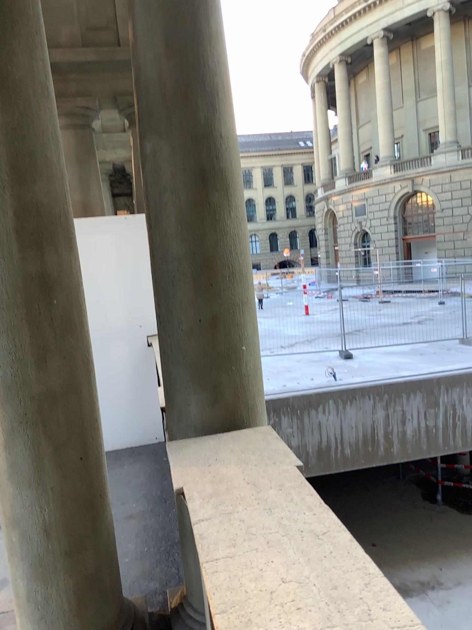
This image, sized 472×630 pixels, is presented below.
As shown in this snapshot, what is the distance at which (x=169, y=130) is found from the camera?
1.89 metres

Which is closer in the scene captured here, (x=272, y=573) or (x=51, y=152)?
(x=272, y=573)

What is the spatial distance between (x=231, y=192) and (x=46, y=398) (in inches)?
40.2

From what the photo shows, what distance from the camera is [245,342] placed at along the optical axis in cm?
202

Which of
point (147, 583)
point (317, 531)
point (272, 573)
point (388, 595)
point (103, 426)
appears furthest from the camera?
point (103, 426)

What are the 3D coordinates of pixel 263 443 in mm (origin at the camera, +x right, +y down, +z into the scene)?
(96, 460, 1781)

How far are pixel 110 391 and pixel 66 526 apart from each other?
2.82m

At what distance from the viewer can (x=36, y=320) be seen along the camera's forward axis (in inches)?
72.4

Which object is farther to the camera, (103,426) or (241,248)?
(103,426)

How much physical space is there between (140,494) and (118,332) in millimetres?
1532

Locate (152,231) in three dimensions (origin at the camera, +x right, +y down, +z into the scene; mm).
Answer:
(-312, -290, 1972)

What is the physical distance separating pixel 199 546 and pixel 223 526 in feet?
0.24

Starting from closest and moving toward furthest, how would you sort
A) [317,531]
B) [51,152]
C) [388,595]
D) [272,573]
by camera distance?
[388,595] < [272,573] < [317,531] < [51,152]

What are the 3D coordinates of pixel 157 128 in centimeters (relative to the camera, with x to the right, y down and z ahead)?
(-28, -65, 189)

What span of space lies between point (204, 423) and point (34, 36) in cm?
152

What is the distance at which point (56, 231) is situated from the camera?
6.15 ft

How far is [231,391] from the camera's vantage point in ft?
6.55

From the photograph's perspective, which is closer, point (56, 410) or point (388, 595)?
point (388, 595)

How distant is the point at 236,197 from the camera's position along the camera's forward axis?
2014mm

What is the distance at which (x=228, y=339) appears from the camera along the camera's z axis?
1.99 metres

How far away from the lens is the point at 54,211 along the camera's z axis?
73.8 inches

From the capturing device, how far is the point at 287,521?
3.97 feet

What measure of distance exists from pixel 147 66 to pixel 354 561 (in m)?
1.70
